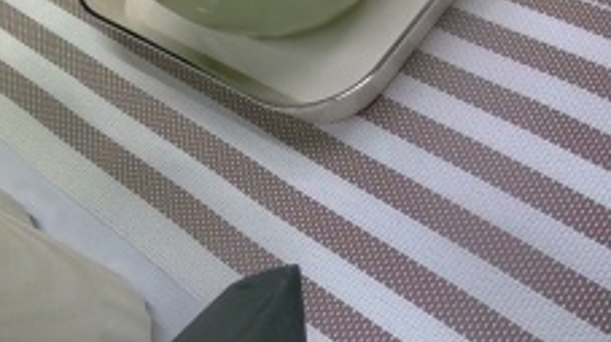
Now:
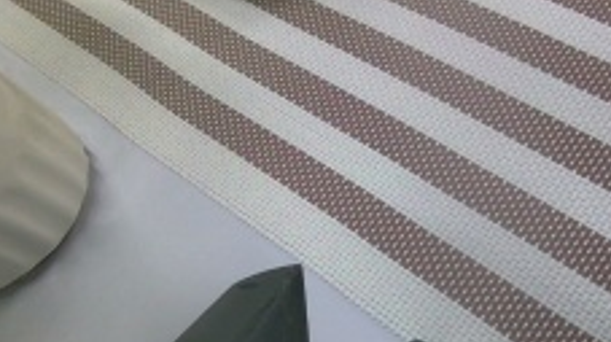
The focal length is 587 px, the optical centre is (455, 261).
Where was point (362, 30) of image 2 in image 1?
[409, 187]
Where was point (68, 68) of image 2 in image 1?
[122, 215]
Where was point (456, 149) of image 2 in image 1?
[508, 316]
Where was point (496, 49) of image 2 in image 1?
[541, 212]
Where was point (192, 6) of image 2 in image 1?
[241, 153]
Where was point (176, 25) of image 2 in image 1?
[226, 173]
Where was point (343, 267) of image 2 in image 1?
out of view
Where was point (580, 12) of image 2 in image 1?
out of view
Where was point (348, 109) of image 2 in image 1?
[401, 269]
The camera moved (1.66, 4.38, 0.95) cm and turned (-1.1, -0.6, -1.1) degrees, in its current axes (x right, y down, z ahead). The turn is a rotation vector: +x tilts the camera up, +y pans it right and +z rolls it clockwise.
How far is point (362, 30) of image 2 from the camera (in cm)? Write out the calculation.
Match in image 1: (409, 187)
Lens distortion: small
Without the rotation = (409, 187) rotated by (1.1, 0.6, 1.1) degrees = (417, 175)
Parallax in y = 175 - 30 = 145 px
Pixels from centre = 175 - 261 = -86 px
Depth = (focal length × move down - pixels from centre × move ahead) / parallax = (587 × 4.38 - (-86) × 0.95) / 145 = (2571.06 - (-81.7)) / 145 = 2652.76 / 145 = 18.3 cm
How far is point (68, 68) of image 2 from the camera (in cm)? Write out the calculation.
Match in image 1: (122, 215)
Lens distortion: small
Without the rotation = (122, 215) rotated by (1.1, 0.6, 1.1) degrees = (131, 198)
Parallax in y = 198 - 68 = 130 px
Pixels from centre = 198 - 261 = -63 px
Depth = (focal length × move down - pixels from centre × move ahead) / parallax = (587 × 4.38 - (-63) × 0.95) / 130 = (2571.06 - (-59.85)) / 130 = 2630.91 / 130 = 20.2 cm
